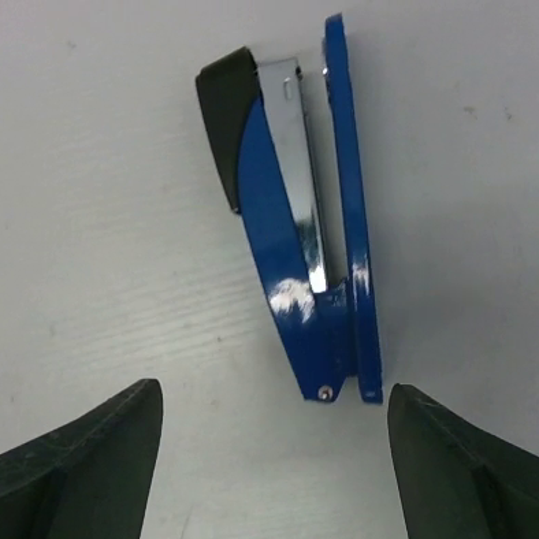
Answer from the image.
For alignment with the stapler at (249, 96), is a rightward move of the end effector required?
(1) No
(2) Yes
1
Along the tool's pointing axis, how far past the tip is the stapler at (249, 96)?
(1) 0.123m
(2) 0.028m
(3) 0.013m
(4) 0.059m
1
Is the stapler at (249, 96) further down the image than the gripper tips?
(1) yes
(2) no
2
